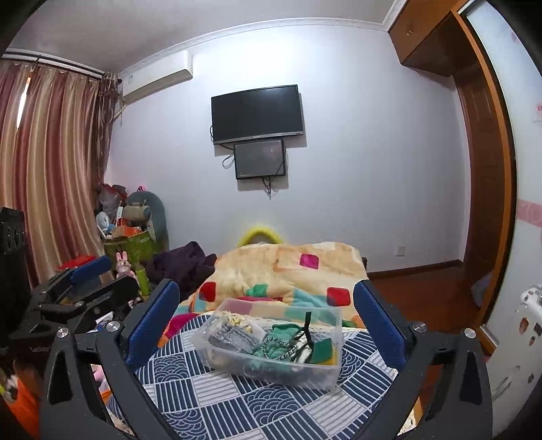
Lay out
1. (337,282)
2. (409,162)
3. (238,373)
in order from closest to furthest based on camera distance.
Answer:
(238,373) < (337,282) < (409,162)

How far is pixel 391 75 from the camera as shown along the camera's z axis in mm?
1266

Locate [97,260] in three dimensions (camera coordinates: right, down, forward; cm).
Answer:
(-18.8, 4.0, 17.8)

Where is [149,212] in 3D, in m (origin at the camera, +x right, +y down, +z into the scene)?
(-1.041, -0.117, 1.686)

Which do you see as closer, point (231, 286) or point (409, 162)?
point (231, 286)

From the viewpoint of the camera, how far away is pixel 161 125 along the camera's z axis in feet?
5.479

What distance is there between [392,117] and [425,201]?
80.1 cm

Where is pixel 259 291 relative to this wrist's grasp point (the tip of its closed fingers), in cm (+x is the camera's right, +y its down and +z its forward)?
(-2.2, 20.9, 62.7)

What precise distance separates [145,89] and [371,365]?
2.508m

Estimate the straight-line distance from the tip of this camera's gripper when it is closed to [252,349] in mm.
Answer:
258

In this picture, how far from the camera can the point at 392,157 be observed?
4.759 feet

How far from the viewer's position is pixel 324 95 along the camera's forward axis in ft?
4.680

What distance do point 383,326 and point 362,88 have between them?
191.7cm

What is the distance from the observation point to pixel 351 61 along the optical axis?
1303 millimetres

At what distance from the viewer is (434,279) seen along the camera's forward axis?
1.473 meters

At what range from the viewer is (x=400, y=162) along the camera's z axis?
144.8 cm

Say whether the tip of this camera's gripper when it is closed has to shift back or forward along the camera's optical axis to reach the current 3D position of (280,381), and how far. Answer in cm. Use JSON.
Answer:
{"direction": "forward", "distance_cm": 14.7}

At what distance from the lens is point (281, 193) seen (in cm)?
166.0

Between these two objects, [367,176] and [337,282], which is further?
[367,176]

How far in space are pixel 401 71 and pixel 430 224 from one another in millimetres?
1479

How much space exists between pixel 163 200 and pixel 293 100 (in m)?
1.451

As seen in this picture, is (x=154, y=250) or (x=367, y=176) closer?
(x=367, y=176)

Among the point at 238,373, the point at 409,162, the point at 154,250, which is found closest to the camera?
the point at 238,373

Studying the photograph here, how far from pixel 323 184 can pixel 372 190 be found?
420mm

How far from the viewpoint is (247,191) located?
66.75 inches

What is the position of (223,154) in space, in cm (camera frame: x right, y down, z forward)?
(-34.4, -59.0, 165.5)

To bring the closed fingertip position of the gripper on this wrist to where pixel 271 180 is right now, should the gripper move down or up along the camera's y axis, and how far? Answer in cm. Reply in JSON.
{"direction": "up", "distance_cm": 39.4}
